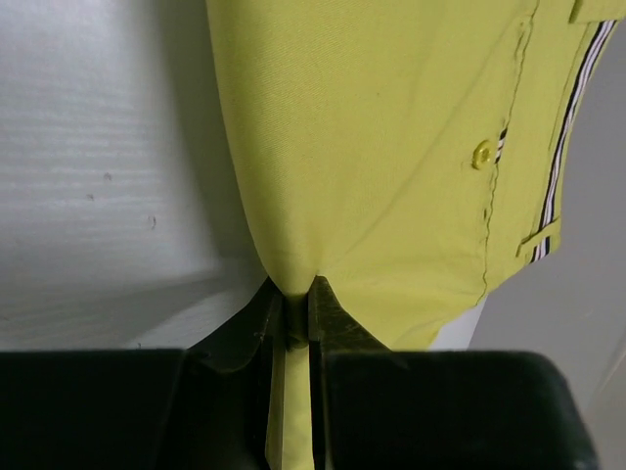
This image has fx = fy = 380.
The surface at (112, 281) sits 4.4 inches from the camera.
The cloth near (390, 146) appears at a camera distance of 6.4 inches.
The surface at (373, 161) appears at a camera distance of 6.2 inches.
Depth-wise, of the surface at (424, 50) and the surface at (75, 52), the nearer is the surface at (75, 52).
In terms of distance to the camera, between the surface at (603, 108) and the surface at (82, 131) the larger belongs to the surface at (603, 108).
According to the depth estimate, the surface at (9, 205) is 3.4 inches from the camera.
